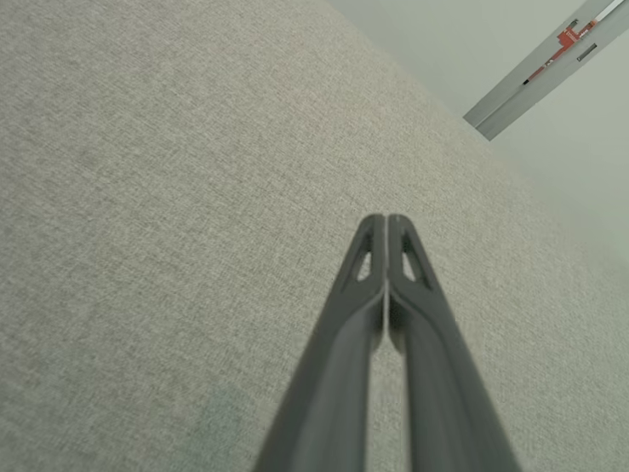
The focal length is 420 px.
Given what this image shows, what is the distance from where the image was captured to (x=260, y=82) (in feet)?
0.837

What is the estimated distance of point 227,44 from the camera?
0.854 feet

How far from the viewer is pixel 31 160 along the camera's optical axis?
0.167 metres

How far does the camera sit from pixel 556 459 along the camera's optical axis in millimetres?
225

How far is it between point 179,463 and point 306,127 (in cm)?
18.3

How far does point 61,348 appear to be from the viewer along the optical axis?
147 mm

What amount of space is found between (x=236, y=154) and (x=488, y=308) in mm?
179

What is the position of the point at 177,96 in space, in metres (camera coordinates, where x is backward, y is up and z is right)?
(-0.216, 0.071, -0.069)

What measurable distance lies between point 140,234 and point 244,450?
0.090 meters

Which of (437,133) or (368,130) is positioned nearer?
(368,130)

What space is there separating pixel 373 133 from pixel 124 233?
0.181m

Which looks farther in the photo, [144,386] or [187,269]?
[187,269]

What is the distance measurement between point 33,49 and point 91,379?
0.144 meters

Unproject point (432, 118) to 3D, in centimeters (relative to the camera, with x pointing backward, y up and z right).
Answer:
(-37.0, 10.9, 11.0)

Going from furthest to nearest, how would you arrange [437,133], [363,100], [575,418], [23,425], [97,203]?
[437,133]
[363,100]
[575,418]
[97,203]
[23,425]

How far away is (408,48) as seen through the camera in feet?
2.255

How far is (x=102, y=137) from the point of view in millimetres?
185

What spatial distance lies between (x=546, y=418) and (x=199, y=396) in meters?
0.199

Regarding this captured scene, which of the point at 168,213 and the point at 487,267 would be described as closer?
the point at 168,213

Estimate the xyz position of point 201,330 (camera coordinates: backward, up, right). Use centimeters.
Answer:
(-16.9, -3.6, -4.2)

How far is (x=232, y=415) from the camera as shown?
0.161 m

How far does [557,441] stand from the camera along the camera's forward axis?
0.759 feet

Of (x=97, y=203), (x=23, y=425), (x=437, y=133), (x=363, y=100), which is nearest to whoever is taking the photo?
(x=23, y=425)
